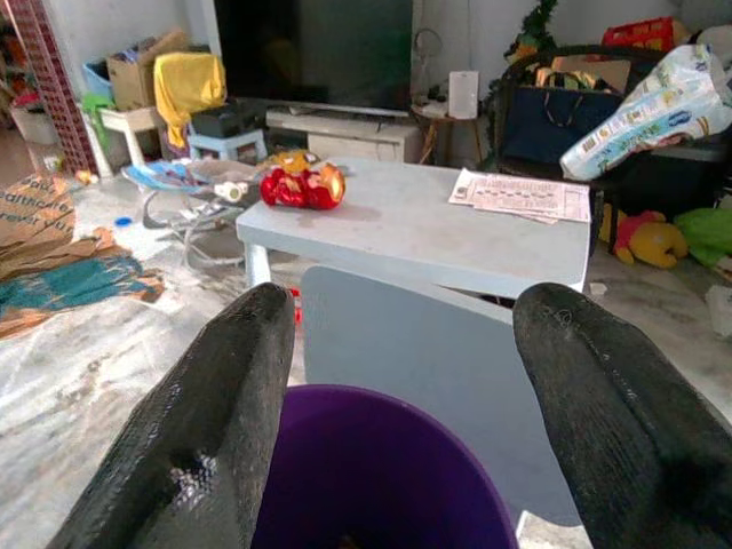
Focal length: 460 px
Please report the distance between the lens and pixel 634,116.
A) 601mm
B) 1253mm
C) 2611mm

B) 1253mm

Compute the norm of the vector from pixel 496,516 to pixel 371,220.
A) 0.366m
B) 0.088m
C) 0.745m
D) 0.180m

C) 0.745m

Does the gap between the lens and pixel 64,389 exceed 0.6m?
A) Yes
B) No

A) Yes

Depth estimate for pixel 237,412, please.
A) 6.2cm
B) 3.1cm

A) 6.2cm

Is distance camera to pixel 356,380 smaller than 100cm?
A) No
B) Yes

B) Yes

